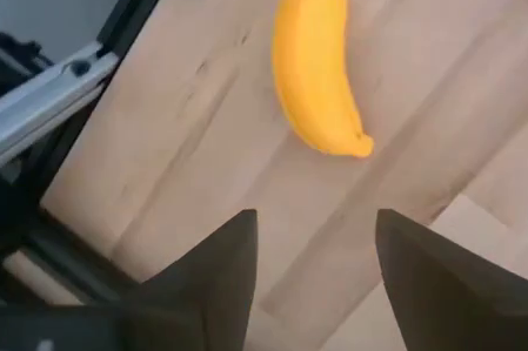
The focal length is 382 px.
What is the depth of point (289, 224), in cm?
22.2
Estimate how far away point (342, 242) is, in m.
0.218
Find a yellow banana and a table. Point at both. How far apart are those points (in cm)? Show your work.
Yellow banana: at (316, 60), depth: about 17.3 cm
Table: at (524, 118), depth: about 19.3 cm
Gap in the image plane: about 11.1 cm
Depth gap = 19.3 - 17.3 = 2.0 cm
Distance = sqrt(gap in the image plane^2 + depth gap^2) = sqrt(11.1^2 + 2.0^2) = 11.3 cm
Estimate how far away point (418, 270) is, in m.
0.080
